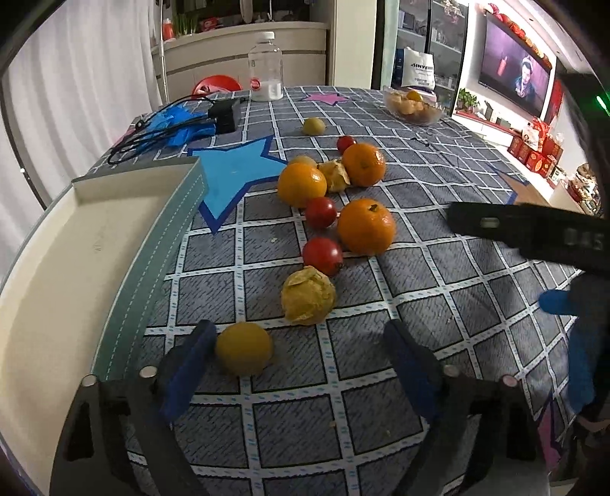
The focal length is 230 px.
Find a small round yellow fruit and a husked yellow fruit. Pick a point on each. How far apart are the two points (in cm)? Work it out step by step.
Small round yellow fruit: pixel (244, 353), depth ≈ 9.4 cm
Husked yellow fruit: pixel (308, 296), depth ≈ 10.7 cm
Gap in the image plane ≈ 3.7 cm
Depth gap = 10.7 - 9.4 = 1.3 cm
Distance = sqrt(gap in the image plane^2 + depth gap^2) = sqrt(3.7^2 + 1.3^2) = 3.9 cm
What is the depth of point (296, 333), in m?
0.117
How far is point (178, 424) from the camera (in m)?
0.083
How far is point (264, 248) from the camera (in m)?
0.153
